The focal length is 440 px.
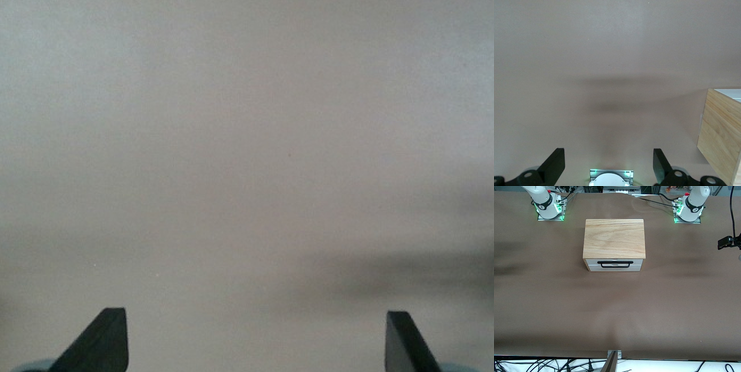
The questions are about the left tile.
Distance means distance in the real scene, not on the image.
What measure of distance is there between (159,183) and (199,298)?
0.504ft

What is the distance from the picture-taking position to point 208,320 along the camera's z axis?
1.889 feet

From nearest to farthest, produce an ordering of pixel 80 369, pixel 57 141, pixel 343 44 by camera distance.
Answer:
1. pixel 80 369
2. pixel 343 44
3. pixel 57 141

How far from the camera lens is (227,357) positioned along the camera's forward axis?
58.4cm

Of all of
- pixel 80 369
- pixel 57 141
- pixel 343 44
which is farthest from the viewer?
pixel 57 141

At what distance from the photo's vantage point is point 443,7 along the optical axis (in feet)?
1.62

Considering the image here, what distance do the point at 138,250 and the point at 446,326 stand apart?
40.9 centimetres

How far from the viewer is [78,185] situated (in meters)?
0.55

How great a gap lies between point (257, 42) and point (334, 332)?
37.7cm

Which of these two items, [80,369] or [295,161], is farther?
[295,161]

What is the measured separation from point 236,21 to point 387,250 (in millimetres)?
336

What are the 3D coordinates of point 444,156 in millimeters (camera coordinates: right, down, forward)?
(246, -36, 525)

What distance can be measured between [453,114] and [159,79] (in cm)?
35.9

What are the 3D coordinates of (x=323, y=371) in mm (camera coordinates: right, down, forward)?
(100, 242, 583)

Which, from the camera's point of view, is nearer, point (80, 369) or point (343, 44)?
point (80, 369)

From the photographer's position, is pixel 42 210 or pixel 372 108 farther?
pixel 42 210

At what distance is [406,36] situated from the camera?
19.74 inches

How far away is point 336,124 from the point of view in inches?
20.63

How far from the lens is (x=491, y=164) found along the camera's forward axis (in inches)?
20.67

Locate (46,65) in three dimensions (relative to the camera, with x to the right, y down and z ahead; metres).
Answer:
(-0.232, -0.140, 0.525)

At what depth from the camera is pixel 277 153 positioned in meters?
0.53

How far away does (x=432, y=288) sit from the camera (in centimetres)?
55.7

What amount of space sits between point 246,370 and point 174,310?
12.2cm
